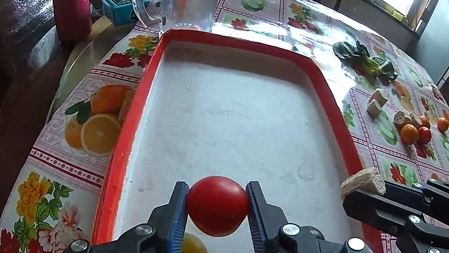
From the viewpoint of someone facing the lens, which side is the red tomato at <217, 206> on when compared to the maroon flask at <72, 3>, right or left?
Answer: left
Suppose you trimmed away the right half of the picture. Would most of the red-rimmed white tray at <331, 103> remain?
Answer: no
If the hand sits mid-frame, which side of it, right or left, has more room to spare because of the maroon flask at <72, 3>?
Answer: right
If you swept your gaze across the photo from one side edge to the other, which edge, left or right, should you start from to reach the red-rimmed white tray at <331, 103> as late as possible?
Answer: left
